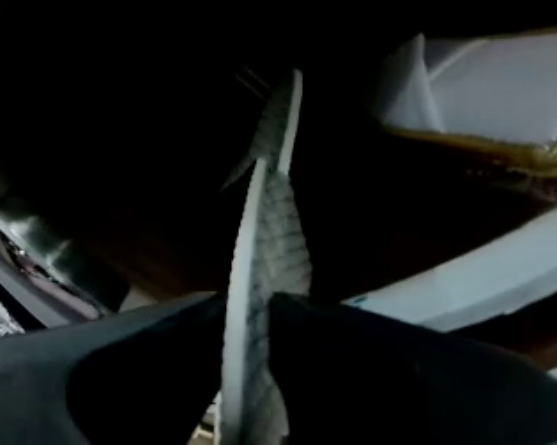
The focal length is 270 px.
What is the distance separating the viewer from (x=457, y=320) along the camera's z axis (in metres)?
0.129

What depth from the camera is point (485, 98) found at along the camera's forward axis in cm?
12.7

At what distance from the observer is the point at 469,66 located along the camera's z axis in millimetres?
143

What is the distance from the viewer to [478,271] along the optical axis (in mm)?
110

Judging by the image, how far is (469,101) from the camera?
138 mm

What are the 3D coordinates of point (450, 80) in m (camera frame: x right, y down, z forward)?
(0.124, -0.093, 0.154)

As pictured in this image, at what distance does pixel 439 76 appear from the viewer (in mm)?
162

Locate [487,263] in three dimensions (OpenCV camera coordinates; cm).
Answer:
(9.3, 2.2, 10.7)

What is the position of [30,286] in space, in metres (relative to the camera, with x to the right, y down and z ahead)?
(-0.475, 0.153, 0.406)

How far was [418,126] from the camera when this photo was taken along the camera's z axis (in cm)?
17.8

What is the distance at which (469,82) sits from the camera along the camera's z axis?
0.140 m

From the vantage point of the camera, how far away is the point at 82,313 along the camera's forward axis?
460mm
